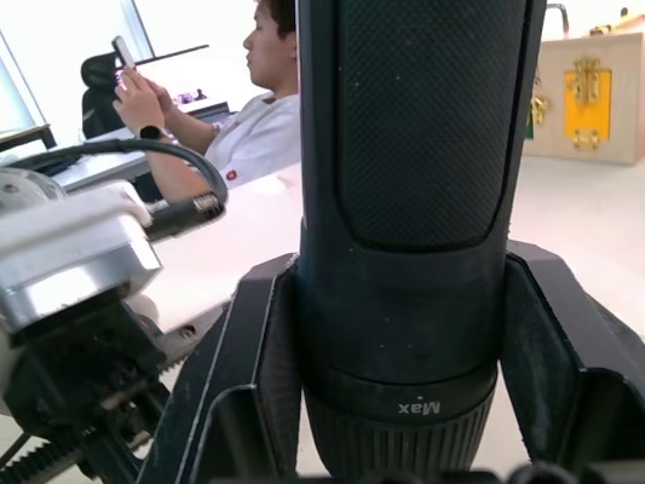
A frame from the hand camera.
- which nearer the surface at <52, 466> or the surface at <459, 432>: The surface at <459, 432>.
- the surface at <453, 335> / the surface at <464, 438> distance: 1.0 in.
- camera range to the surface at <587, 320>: 2.5 in.
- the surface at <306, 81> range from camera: 2.7 in.
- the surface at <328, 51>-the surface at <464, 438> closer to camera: The surface at <328, 51>.
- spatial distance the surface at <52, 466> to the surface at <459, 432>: 5.2 in.
